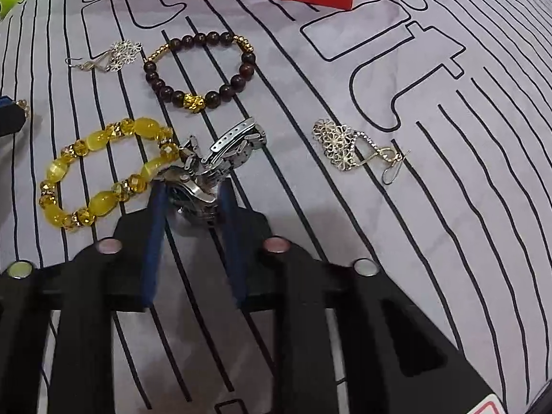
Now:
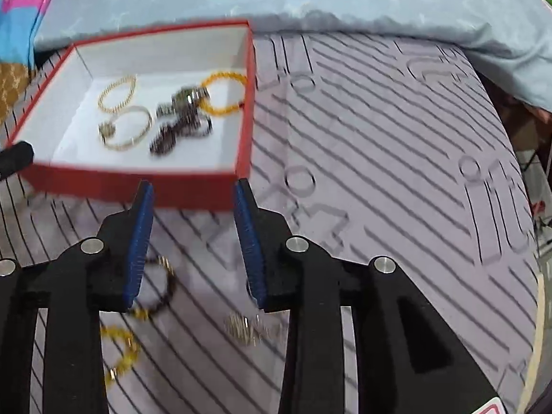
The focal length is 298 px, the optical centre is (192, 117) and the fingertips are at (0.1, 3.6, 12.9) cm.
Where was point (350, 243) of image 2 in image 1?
[470, 75]
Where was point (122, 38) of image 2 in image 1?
out of view
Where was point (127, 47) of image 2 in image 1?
out of view
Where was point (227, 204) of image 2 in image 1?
out of view
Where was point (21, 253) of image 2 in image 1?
[58, 52]
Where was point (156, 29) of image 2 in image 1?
out of view
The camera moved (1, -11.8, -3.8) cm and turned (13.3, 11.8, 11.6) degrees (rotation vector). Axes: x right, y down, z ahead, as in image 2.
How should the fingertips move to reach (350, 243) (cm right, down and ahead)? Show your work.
Match in image 1: (470, 75)
Lens distortion: too large to triangulate
Depth by eye ≈ 18.7 cm
Right of the camera ≈ 11.9 cm
Down from the camera ≈ 9.5 cm
From the fingertips = (right, down, depth) - fingertips = (11.9, 9.5, 18.7) - (0.1, 3.6, 12.9) = (11.8, 5.9, 5.8) cm
Between the fingers? no
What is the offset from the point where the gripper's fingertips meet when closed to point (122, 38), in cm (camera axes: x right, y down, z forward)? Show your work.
Match in image 1: out of view, so can't triangulate
Depth by eye ≈ 33.8 cm
Right of the camera ≈ -8.3 cm
Down from the camera ≈ -9.4 cm
From the fingertips = (right, down, depth) - fingertips = (-8.3, -9.4, 33.8) - (0.1, 3.6, 12.9) = (-8.4, -13.0, 20.9) cm
Between the fingers? no
